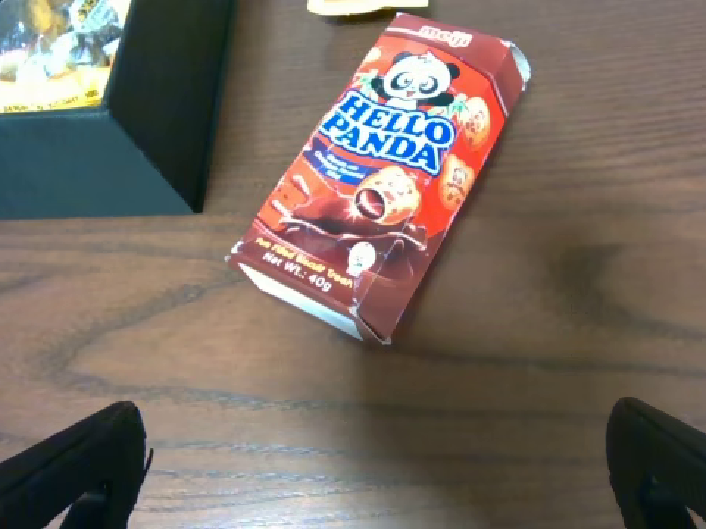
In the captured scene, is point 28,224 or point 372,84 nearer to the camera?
point 372,84

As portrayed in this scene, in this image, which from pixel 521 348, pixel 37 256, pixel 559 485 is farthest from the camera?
pixel 37 256

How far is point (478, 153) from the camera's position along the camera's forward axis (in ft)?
0.655

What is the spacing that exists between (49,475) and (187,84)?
201 mm

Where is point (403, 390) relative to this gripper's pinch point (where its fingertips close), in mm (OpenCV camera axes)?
(18, 18, 103)

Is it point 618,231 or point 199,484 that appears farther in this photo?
point 618,231

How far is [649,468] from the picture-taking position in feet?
0.255

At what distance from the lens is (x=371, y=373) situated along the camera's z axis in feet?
0.660

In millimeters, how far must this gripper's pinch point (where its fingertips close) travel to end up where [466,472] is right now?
108

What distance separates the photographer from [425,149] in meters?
0.187

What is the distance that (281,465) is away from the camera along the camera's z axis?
0.192m

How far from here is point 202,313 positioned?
0.721 ft

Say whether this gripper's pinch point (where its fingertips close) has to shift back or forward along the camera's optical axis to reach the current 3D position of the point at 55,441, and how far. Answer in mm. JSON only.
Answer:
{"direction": "back", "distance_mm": 17}

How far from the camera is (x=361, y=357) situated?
20.4 cm

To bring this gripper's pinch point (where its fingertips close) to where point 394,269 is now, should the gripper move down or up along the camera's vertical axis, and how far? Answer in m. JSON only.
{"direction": "up", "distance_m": 0.033}

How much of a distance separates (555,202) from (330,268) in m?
0.118

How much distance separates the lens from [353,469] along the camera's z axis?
188mm

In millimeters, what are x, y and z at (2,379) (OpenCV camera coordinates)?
(-158, 52, 218)

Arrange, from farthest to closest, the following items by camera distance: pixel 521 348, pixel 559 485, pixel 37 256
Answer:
pixel 37 256 → pixel 521 348 → pixel 559 485

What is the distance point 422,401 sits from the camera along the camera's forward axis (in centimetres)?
19.5

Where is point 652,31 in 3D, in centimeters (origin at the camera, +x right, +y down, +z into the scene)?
(16.4, -12.8, 25.3)

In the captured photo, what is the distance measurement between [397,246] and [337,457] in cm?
8.8

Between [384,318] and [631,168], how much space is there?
0.147 meters

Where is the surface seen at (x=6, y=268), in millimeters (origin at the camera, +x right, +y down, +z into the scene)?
(-171, 2, 240)

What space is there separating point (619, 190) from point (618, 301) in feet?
0.184

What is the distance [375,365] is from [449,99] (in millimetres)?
115

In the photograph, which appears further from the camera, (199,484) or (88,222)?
(88,222)
